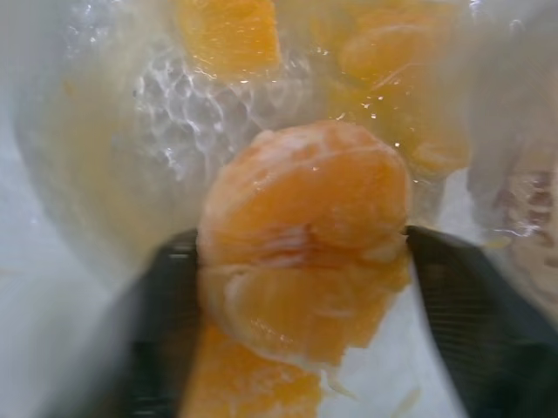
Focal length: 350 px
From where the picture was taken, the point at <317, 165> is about 8 cm away.
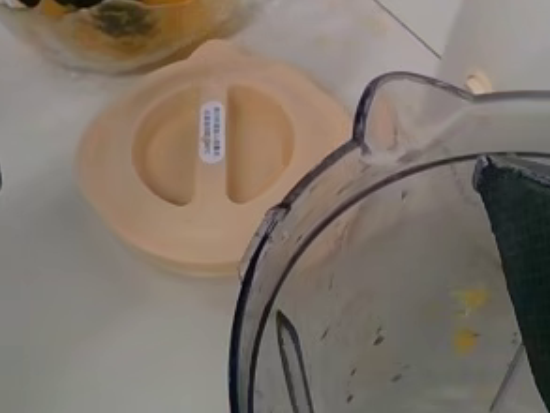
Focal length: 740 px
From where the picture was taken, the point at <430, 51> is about 43 cm away.
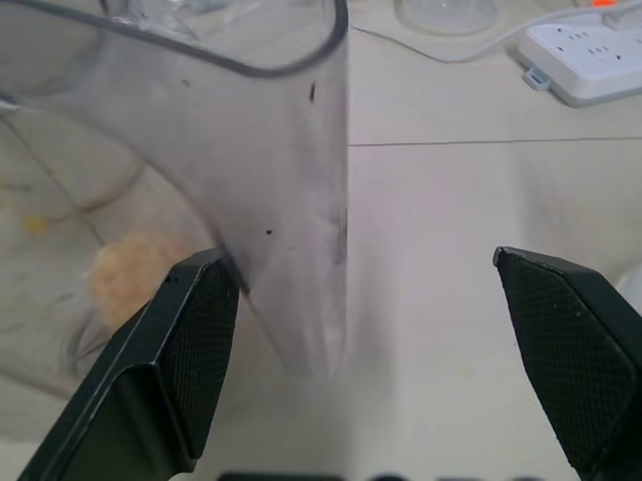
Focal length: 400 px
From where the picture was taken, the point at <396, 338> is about 20 cm away.
